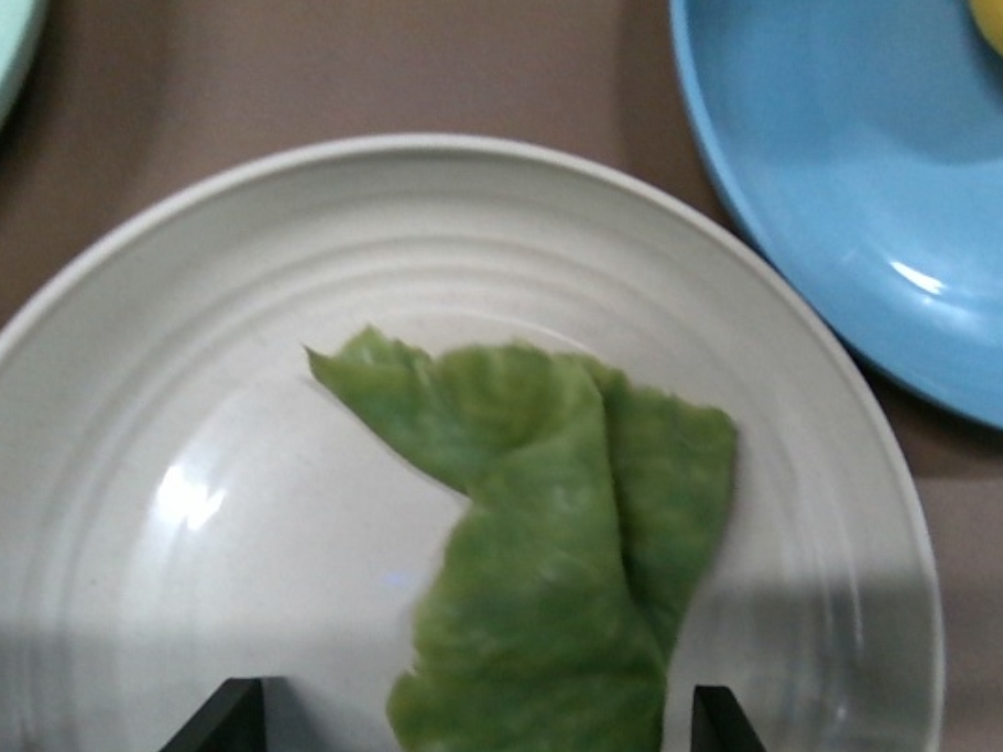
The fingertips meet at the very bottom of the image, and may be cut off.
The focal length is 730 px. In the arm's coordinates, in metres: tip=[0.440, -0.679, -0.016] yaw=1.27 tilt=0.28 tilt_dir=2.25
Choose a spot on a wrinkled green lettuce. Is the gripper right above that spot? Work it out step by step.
Wrinkled green lettuce: pixel (525, 709)
Going straight down, the gripper lands at: (479, 719)
Gap right in the image ≈ 0.006 m
Gap up in the image ≈ 0.009 m
Image right, in the arm's axes = (cos(yaw), sin(yaw)) = (cos(1.27), sin(1.27)) = (0.296, 0.955)
Image up, in the arm's axes = (-sin(yaw), cos(yaw)) = (-0.955, 0.296)
Move = gap right × image right + gap up × image up = 0.006 × (0.296, 0.955) + 0.009 × (-0.955, 0.296) = (-0.007, 0.008) m
Target = tip + move = (0.440, -0.679) + (-0.007, 0.008) = (0.433, -0.671) m
Distance to move = √((-0.007)² + 0.008²) = 0.011 m
Lined up (within 0.02 m)? 0.011 < 0.02, so yes
